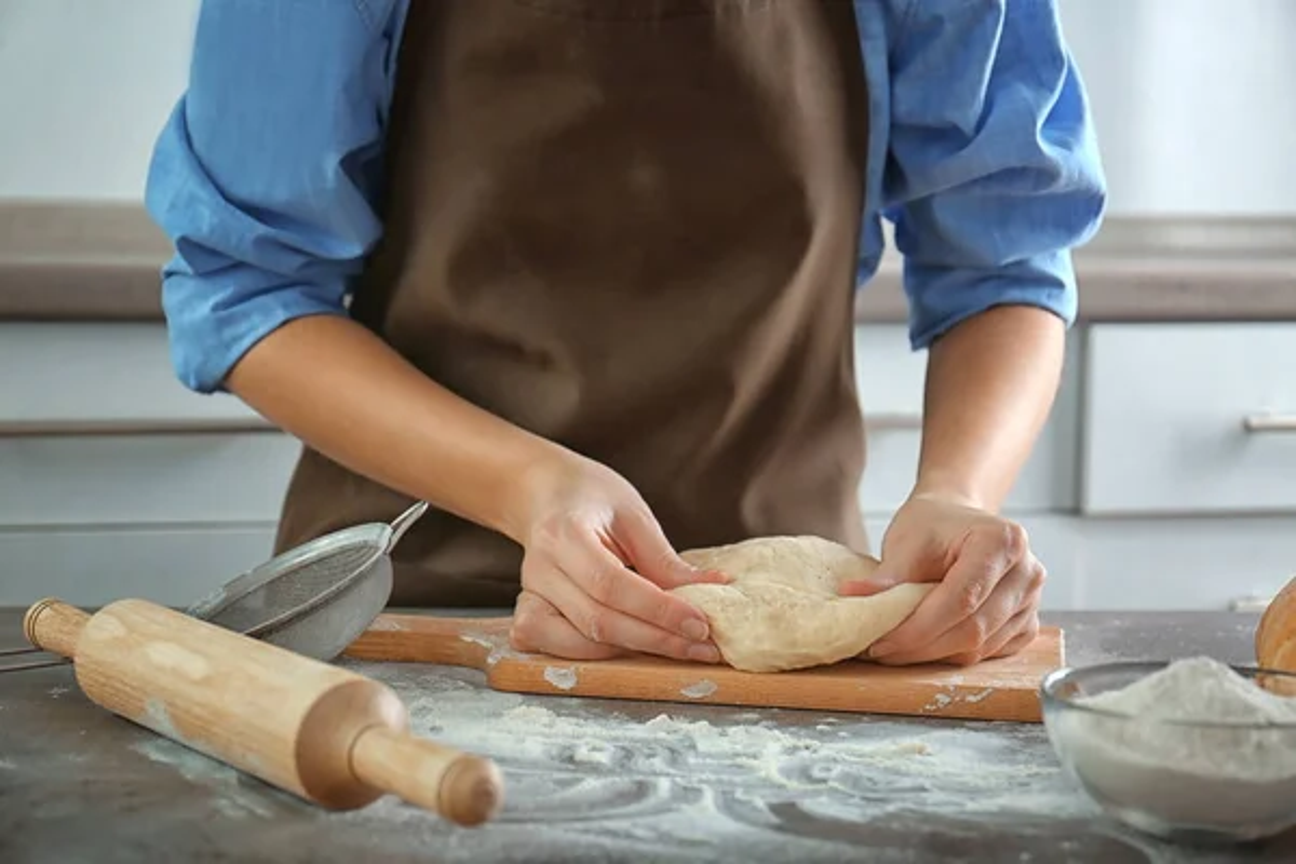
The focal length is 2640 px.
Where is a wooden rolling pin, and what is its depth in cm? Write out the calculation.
Pixel: (262, 709)
Endpoints: (24, 618), (500, 800)
Span in the image = √((500 - 24)² + (800 - 618)²) = 510 px
Real span ≈ 30.0 cm
Depth = focal length · real span / span in the image = 2640 · 30.0 / 510 = 155.3 cm
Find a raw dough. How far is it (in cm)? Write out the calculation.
Pixel: (793, 603)
Endpoints: (672, 592), (912, 610)
Span in the image = √((912 - 672)² + (610 - 592)²) = 241 px
Real span ≈ 17.0 cm
Depth = focal length · real span / span in the image = 2640 · 17.0 / 241 = 186.2 cm
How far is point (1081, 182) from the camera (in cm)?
220.9
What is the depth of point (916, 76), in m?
2.21
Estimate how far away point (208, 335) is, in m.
2.10
